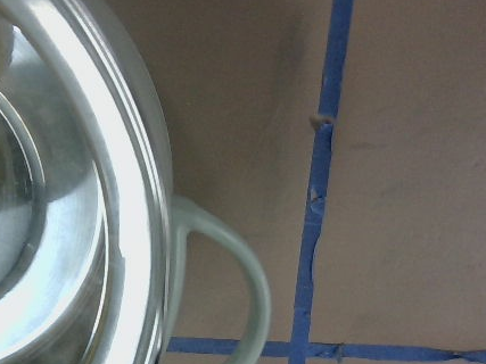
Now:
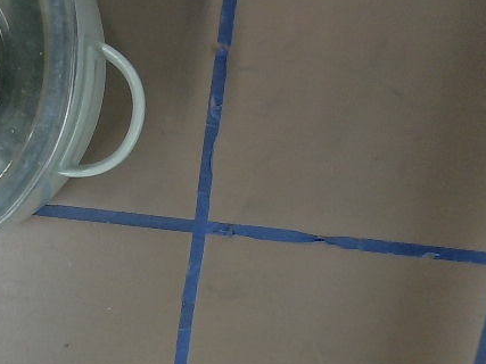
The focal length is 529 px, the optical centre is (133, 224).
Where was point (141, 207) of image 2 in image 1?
[219, 331]
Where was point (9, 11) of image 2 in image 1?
[27, 110]
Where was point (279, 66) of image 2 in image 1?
[405, 140]
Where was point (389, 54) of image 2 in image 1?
out of view
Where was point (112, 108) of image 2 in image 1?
hidden
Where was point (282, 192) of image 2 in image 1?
[408, 302]
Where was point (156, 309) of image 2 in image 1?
out of view
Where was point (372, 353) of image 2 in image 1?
out of view
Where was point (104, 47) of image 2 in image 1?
[200, 221]
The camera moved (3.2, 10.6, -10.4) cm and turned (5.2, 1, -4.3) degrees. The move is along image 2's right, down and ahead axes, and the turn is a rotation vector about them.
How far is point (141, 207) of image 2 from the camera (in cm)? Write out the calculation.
Same point in image 1: (219, 331)
Lens distortion: small
With the camera's turn undone = (219, 331) rotated by (-5.2, -1, 4.3) degrees = (201, 388)
Disparity in y = 388 - 207 = 181 px
Pixels from centre = 388 - 224 = 164 px
Depth = (focal length * move down - pixels from centre * move ahead) / disparity = (529 * 10.6 - 164 * (-10.4)) / 181 = (5607.4 - (-1705.6)) / 181 = 7313 / 181 = 40.4 cm
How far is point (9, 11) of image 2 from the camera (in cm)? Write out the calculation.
Same point in image 1: (27, 110)
Lens distortion: small
With the camera's turn undone = (27, 110) rotated by (-5.2, -1, 4.3) degrees = (26, 151)
Disparity in y = 151 - 11 = 140 px
Pixels from centre = 151 - 224 = -73 px
Depth = (focal length * move down - pixels from centre * move ahead) / disparity = (529 * 10.6 - (-73) * (-10.4)) / 140 = (5607.4 - 759.2) / 140 = 4848.2 / 140 = 34.6 cm
